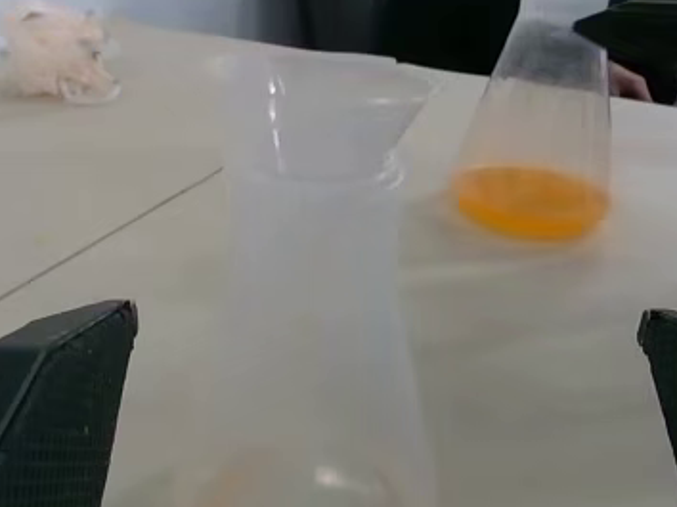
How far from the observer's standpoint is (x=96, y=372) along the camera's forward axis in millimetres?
85

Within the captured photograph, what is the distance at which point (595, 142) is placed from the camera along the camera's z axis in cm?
41.4

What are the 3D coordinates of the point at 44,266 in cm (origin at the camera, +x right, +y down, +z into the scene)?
(-14.8, 0.7, 37.7)

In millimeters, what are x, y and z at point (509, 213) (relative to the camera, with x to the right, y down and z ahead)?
(96, -22, 425)

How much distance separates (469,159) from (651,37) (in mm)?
124

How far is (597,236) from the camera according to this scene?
17.53 inches

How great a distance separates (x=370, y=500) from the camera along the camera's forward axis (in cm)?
24.2

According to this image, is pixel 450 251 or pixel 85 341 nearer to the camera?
pixel 85 341

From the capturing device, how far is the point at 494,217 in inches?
16.97

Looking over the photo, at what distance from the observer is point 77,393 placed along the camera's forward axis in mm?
78

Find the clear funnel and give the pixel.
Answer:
(318, 113)

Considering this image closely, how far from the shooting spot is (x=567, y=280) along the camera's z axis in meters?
0.393

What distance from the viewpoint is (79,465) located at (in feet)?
0.253

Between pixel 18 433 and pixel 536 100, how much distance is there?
373 mm

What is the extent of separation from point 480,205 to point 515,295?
80mm
